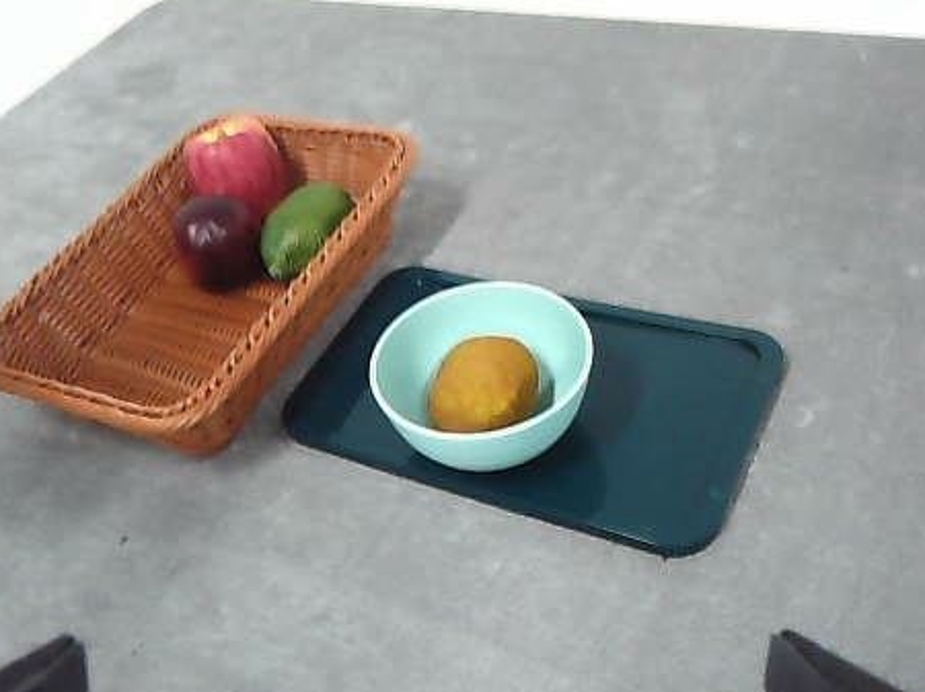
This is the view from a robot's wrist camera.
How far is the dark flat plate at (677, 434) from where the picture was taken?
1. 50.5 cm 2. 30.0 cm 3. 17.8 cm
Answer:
1
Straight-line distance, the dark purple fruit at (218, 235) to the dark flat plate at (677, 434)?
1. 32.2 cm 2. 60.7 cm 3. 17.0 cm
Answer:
1
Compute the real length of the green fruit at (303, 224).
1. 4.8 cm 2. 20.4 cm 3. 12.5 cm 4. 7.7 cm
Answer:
4
